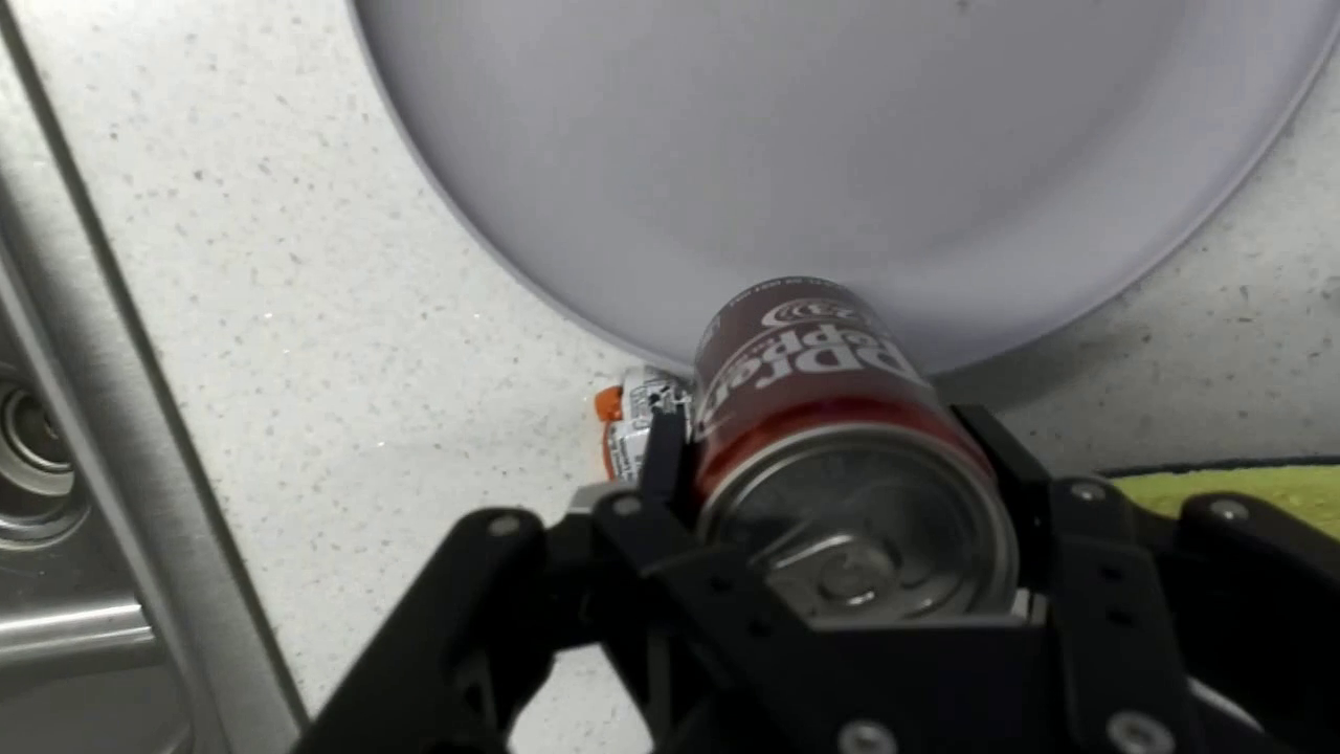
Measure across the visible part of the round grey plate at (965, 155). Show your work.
Actual size ≈ 22.3 cm
Opposite edges: (440, 185), (1235, 185)
Apparent size = 1235 - 440 = 795 px
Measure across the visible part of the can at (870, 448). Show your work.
Actual size ≈ 4.9 cm
Opposite edges: (699, 459), (974, 442)
Apparent size = √((974 - 699)² + (459 - 442)²) = 276 px
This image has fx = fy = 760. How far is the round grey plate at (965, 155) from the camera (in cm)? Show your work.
Distance from the camera = focal length × actual size / apparent size = 760 × 22.3 / 795 = 21.3 cm
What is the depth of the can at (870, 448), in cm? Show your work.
Distance from the camera = focal length × actual size / apparent size = 760 × 4.9 / 276 = 13.5 cm
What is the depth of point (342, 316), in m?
0.251
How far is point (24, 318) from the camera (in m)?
0.257
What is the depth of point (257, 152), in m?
0.236
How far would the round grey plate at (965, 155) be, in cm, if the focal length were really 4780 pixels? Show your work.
Distance from the camera = focal length × actual size / apparent size = 4780 × 22.3 / 795 = 134.1 cm
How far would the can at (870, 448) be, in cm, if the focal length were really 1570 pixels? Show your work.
Distance from the camera = focal length × actual size / apparent size = 1570 × 4.9 / 276 = 27.9 cm
